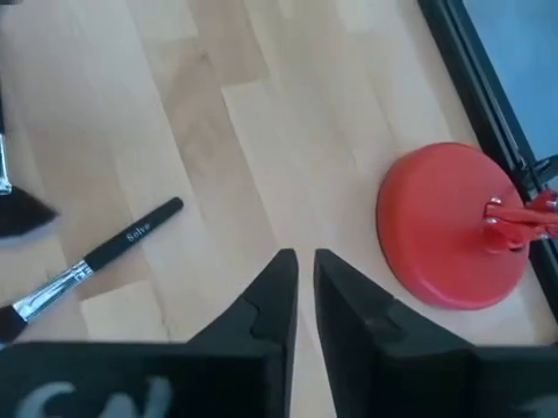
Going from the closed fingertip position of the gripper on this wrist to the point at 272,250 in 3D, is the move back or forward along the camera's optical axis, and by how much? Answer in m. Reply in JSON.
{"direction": "forward", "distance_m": 0.180}

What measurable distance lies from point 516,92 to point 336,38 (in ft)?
5.46

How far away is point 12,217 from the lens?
236mm

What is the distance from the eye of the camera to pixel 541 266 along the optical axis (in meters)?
0.36

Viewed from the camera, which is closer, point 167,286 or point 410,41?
point 167,286

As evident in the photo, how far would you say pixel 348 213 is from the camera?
318mm

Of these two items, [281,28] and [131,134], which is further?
[281,28]

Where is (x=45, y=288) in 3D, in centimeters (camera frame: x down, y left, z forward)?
(5.0, 14.6, 23.2)

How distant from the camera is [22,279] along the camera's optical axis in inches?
9.12

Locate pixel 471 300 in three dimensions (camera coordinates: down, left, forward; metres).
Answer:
(0.074, -0.157, 0.308)

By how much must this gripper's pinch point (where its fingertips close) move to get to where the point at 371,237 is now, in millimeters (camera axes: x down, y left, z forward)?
(5, -69, 211)

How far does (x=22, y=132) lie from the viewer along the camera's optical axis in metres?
0.25

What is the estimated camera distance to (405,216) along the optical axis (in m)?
0.30

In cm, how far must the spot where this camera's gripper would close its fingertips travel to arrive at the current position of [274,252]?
18.1

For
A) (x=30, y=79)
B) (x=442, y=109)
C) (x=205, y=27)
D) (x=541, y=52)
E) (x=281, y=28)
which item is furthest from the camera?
(x=541, y=52)

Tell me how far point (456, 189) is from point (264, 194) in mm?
165

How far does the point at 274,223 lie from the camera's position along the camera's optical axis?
11.60 inches

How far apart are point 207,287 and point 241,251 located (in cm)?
3.6

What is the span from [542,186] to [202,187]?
1.034 ft

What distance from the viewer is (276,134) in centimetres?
31.2

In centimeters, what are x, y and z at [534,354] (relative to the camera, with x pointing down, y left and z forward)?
(1.4, -2.4, 3.6)

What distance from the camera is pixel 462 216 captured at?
31.9 cm

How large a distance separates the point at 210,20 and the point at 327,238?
20.6 cm

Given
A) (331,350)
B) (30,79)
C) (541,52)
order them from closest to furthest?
(331,350), (30,79), (541,52)

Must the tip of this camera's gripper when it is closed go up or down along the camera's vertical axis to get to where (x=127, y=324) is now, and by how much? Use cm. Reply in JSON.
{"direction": "down", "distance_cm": 5.8}

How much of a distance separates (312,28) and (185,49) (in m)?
0.12
